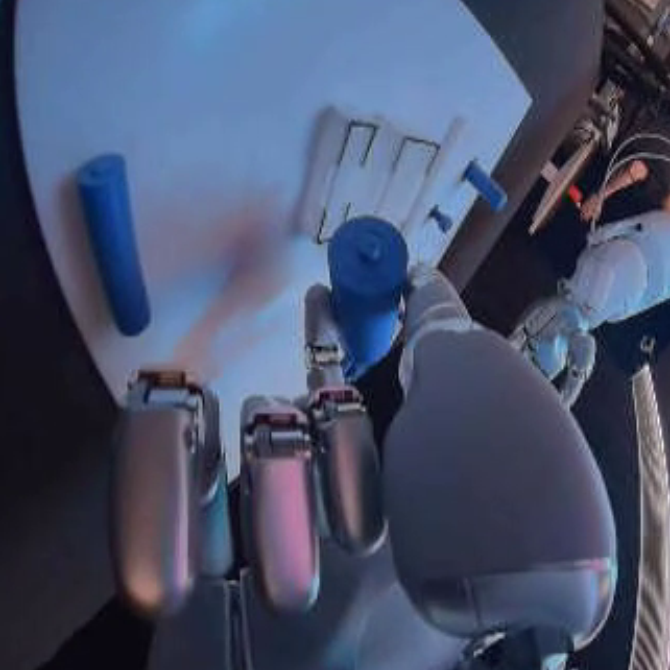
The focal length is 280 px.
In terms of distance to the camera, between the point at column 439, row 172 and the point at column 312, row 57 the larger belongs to the point at column 439, row 172.
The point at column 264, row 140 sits 10.5 centimeters from the camera.
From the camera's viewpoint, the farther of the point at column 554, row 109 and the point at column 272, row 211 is the point at column 554, row 109.
